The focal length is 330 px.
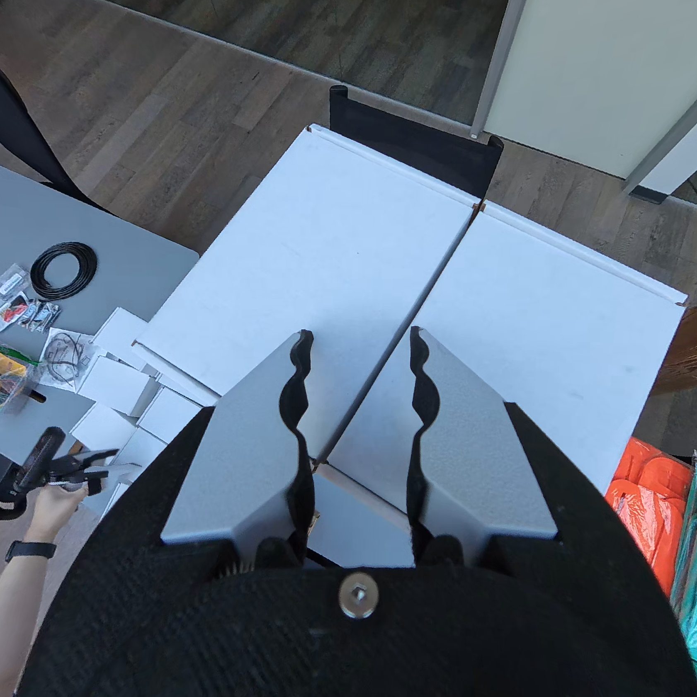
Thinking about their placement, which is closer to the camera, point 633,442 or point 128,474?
point 633,442

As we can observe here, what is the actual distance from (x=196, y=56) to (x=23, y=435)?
2.806 m

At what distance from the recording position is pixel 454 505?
6.5 centimetres

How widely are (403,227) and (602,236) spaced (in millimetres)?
2262

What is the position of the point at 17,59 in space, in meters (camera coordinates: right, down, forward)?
(-2.392, -2.090, 2.650)

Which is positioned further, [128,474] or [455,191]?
[128,474]

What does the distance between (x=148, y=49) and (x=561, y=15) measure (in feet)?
8.873

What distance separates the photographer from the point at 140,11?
2.727 meters

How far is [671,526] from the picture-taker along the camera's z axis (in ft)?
2.044

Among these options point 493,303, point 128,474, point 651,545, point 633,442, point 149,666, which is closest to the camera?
point 149,666

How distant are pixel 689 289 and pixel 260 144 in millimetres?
2630

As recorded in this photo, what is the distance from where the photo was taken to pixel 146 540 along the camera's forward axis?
0.062 m

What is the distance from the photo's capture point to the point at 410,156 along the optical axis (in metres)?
0.879

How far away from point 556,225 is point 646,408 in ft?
3.552

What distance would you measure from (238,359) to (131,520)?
96 millimetres

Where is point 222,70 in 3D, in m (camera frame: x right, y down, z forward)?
(-0.865, -1.937, 2.472)

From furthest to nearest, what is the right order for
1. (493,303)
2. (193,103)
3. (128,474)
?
(193,103), (128,474), (493,303)

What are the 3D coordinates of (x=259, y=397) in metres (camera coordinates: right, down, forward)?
(-0.025, 0.014, 0.097)

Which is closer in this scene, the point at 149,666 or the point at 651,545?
the point at 149,666

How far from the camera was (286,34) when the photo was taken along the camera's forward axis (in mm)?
2551

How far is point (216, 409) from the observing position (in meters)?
0.093

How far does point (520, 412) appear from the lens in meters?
0.088

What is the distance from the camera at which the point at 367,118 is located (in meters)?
0.851
